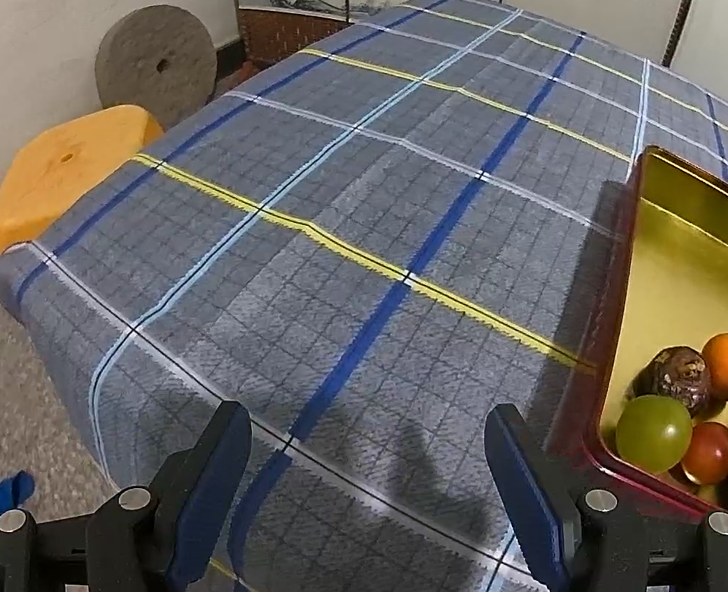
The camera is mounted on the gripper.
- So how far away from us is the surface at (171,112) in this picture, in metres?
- 1.372 metres
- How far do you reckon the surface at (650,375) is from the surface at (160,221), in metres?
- 0.298 metres
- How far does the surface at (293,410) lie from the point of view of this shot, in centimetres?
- 19.4 centimetres
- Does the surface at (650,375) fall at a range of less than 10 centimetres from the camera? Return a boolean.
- false
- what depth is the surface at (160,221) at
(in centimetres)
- 26.6 centimetres
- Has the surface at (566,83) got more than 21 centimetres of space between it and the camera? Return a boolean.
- true
